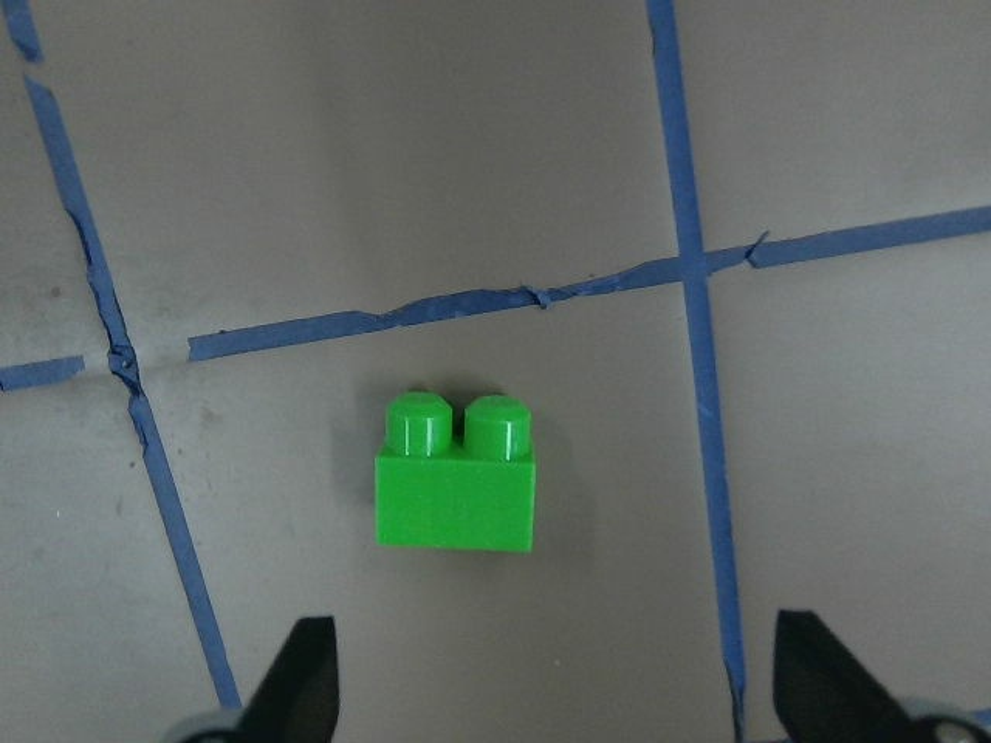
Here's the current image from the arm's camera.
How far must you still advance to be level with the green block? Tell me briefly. About 120 mm.
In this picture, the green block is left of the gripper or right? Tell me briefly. Left, that's it.
